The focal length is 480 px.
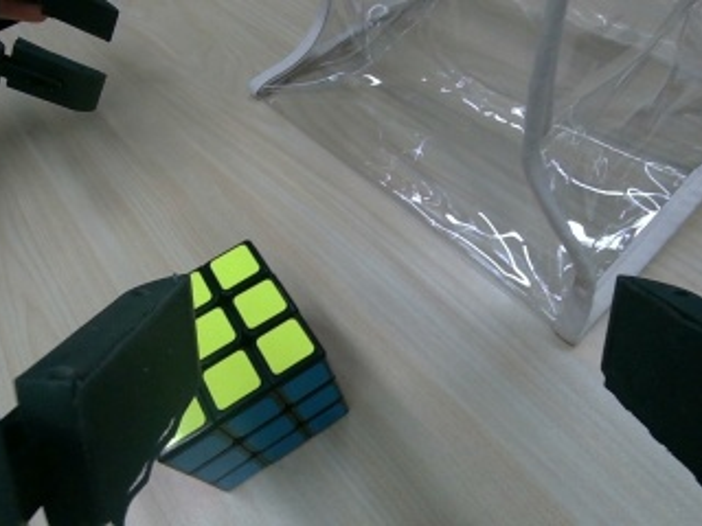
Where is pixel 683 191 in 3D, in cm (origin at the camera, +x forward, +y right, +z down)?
(22.0, 15.7, -3.4)

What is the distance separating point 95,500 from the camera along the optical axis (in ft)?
0.200

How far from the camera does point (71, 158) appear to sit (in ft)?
1.008

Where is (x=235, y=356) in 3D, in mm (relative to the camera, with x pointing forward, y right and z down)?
(147, -35, 29)

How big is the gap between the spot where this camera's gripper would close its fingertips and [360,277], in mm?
114

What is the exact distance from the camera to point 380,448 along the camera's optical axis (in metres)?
0.181

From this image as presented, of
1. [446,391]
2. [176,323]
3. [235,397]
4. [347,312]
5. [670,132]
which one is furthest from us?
[670,132]

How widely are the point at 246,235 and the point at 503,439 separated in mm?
156

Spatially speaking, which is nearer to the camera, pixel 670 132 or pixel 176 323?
pixel 176 323

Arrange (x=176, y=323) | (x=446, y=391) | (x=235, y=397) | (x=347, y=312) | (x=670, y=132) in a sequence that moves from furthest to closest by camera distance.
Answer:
(x=670, y=132)
(x=347, y=312)
(x=446, y=391)
(x=235, y=397)
(x=176, y=323)

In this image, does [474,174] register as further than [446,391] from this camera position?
Yes

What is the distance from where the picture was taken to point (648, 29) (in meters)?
0.306

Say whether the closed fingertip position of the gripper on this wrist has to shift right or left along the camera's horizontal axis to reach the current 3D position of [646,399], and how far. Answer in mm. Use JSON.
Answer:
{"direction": "right", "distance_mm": 42}

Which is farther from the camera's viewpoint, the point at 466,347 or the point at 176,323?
the point at 466,347

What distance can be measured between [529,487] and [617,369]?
0.316ft

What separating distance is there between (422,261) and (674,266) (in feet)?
0.365

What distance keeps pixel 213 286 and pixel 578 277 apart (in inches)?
6.13

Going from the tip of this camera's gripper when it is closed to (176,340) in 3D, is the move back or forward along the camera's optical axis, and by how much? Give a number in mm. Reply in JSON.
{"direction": "back", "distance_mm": 30}

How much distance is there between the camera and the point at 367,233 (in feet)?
0.789

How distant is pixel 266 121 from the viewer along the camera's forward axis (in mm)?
302

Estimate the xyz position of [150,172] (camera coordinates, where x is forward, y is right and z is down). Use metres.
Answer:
(0.289, -0.121, -0.055)

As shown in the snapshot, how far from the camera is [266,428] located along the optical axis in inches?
6.16

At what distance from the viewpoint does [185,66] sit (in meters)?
0.350

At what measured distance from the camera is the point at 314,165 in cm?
27.4

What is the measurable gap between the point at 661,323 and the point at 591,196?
0.175 m

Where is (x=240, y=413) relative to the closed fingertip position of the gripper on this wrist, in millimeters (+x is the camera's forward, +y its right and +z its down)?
(28, -43, 38)

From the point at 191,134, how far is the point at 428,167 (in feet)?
0.502
